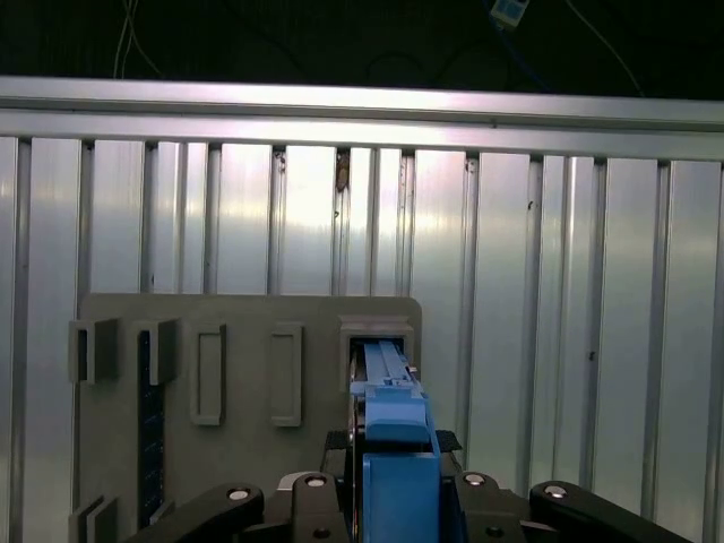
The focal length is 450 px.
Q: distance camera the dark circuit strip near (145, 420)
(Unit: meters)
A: 0.253 meters.
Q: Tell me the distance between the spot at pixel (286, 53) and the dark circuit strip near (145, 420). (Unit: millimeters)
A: 1036 millimeters.
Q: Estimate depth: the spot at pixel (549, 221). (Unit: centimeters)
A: 28.0 centimeters.
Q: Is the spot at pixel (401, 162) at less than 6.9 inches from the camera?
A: No.
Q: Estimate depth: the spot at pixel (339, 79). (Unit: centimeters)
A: 107.8 centimeters.
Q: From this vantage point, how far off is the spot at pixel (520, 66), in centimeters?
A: 107.8 centimeters.
